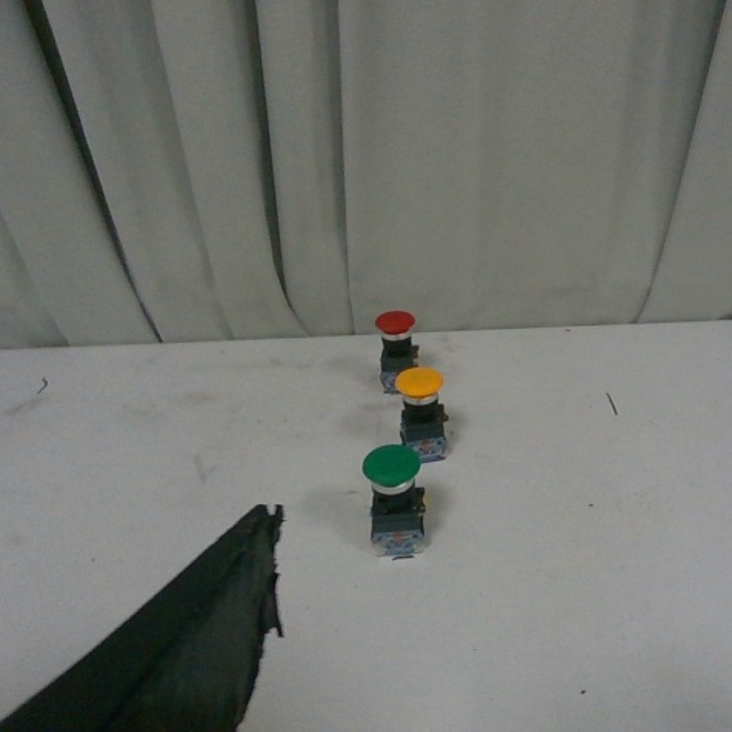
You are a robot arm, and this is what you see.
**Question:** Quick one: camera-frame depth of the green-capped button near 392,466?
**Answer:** Roughly 40.1 centimetres.

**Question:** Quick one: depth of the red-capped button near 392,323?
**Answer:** Roughly 58.5 centimetres.

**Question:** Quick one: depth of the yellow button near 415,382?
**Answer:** Roughly 48.7 centimetres.

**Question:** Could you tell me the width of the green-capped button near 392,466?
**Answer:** Looks like 3.7 centimetres.

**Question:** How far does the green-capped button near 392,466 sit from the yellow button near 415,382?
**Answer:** About 10.2 centimetres.

